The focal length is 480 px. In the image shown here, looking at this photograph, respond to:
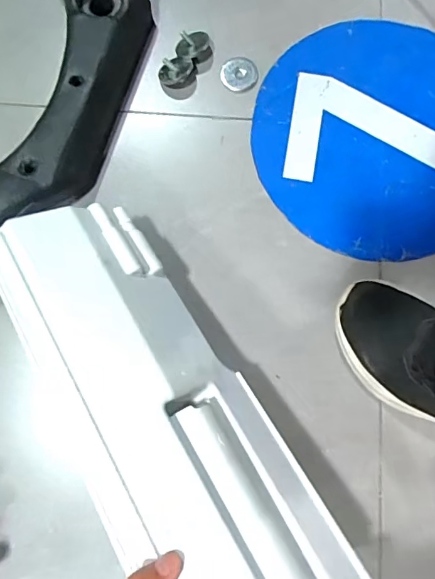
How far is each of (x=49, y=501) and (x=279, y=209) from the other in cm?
37.8

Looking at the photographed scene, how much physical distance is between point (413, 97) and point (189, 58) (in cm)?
26.2

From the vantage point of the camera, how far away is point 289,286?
1.698 ft

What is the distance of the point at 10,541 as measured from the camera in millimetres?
479

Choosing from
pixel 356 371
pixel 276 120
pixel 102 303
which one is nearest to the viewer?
pixel 102 303

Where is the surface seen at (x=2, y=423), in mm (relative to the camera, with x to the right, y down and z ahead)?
(-216, 134, 491)

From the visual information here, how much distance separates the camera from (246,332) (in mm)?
512

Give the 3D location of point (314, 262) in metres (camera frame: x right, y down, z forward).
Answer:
(0.106, -0.031, 0.517)

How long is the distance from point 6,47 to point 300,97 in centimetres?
35.6

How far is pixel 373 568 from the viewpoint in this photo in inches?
18.56

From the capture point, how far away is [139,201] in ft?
1.707

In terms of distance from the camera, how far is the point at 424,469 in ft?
1.613

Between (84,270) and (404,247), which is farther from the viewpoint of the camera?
(404,247)

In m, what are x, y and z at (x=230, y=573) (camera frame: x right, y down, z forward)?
(0.009, 0.189, 0.332)

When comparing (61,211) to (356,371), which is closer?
(61,211)

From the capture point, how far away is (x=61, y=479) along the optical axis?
482 mm

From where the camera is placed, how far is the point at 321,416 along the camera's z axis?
1.633ft

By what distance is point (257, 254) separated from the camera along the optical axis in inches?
20.38

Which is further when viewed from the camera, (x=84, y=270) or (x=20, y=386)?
(x=20, y=386)

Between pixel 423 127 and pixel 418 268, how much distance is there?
6.53 inches

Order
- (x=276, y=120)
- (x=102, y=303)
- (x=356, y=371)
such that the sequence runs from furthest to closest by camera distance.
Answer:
(x=276, y=120) > (x=356, y=371) > (x=102, y=303)

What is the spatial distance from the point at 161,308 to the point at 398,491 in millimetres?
305

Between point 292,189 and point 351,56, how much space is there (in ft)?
0.581
